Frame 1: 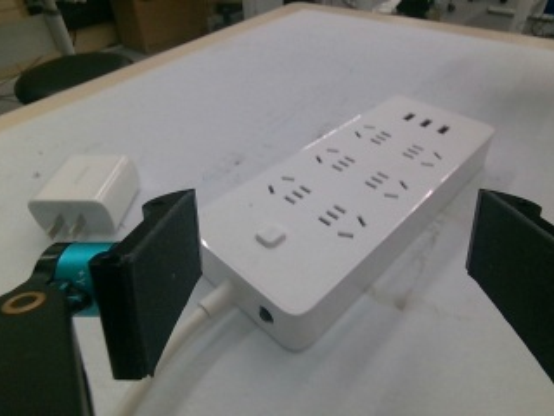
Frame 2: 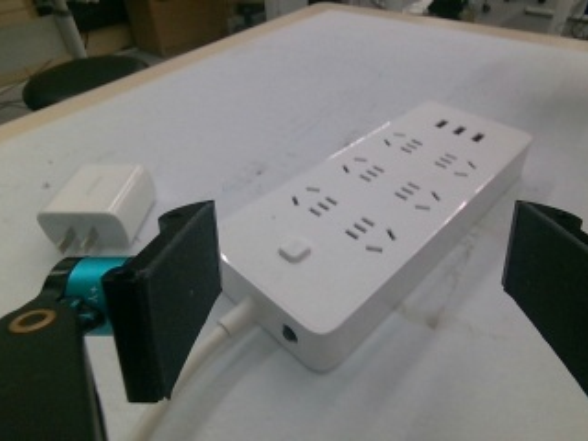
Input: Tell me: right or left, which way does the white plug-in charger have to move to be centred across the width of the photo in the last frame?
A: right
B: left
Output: A
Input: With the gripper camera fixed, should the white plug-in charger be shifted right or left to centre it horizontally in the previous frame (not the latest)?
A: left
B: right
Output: B
